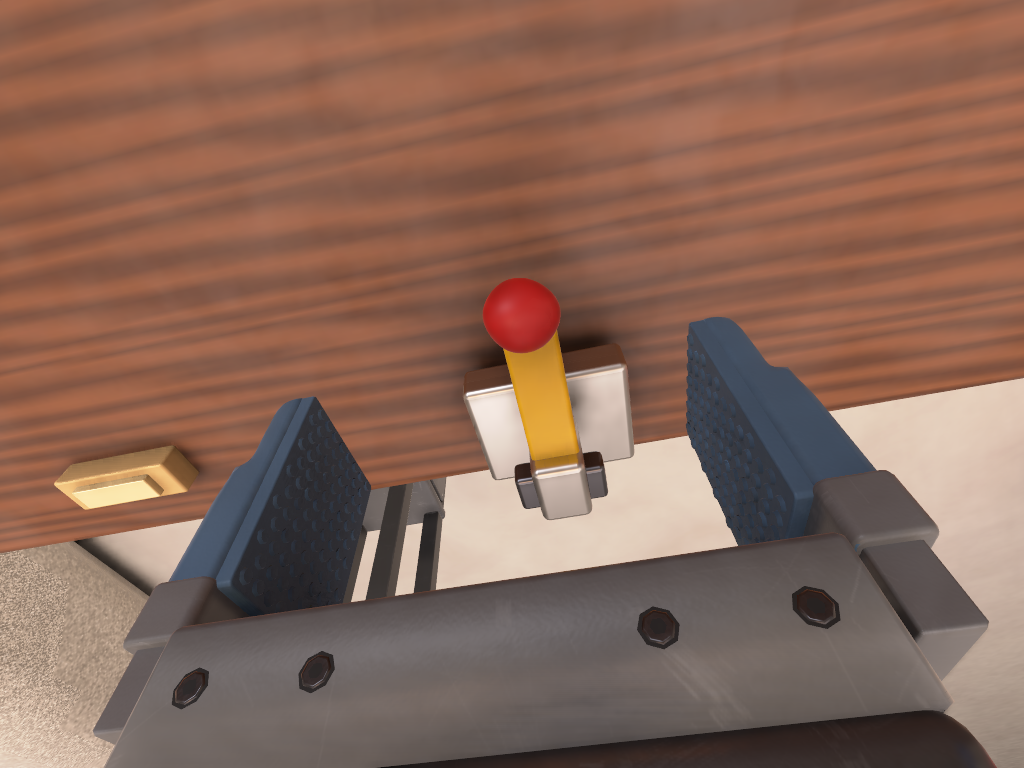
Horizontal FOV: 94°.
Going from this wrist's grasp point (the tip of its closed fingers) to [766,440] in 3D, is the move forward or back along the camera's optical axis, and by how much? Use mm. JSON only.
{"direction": "back", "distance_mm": 48}

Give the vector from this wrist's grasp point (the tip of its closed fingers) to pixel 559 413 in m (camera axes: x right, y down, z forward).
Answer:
(0.017, 0.002, 0.035)

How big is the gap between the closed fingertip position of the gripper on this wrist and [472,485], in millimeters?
1384

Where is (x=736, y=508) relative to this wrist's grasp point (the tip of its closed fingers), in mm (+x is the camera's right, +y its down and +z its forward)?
(48, 18, -29)

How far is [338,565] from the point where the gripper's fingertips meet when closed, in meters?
0.06

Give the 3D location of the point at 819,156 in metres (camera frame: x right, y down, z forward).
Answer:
(0.107, -0.079, 0.168)

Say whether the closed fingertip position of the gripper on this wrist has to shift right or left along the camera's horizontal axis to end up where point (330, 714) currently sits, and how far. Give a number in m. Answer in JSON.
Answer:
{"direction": "left", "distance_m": 0.021}

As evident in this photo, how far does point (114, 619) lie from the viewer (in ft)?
5.07

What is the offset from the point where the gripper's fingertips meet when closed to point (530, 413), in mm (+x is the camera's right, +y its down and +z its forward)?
(7, 2, 35)

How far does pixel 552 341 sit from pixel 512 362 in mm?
15

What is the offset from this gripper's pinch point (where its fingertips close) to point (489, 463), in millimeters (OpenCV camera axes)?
(-10, 28, 90)

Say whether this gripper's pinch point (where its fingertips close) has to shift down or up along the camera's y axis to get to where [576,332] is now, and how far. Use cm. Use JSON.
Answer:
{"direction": "up", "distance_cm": 3.1}

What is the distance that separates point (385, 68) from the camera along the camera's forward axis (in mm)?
148

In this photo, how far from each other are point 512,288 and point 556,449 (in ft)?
0.23

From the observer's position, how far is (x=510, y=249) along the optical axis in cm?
18.5

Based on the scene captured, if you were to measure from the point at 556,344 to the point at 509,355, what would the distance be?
15mm

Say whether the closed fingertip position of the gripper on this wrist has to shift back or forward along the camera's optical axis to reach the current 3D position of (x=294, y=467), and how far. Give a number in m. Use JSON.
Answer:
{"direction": "back", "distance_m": 0.023}

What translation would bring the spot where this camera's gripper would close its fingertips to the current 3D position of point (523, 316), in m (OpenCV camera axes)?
(0.004, -0.026, -0.004)

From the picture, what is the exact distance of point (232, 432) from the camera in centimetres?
24.0

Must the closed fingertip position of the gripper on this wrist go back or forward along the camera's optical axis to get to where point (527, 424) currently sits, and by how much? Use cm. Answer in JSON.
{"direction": "forward", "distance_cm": 3.7}
